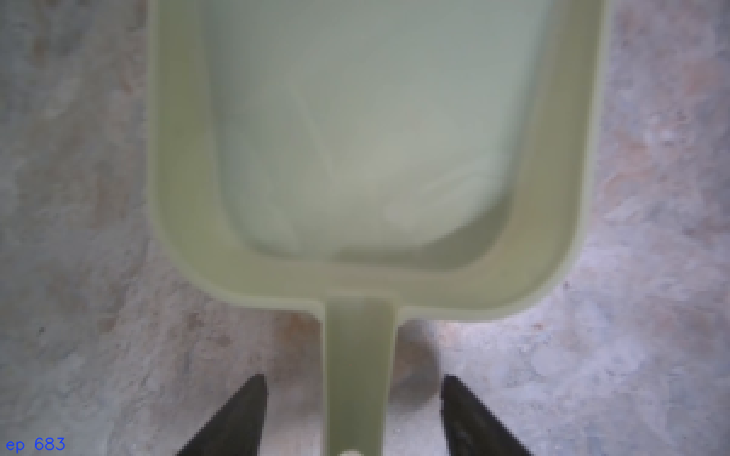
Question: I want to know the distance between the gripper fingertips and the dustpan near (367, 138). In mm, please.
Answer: 85 millimetres

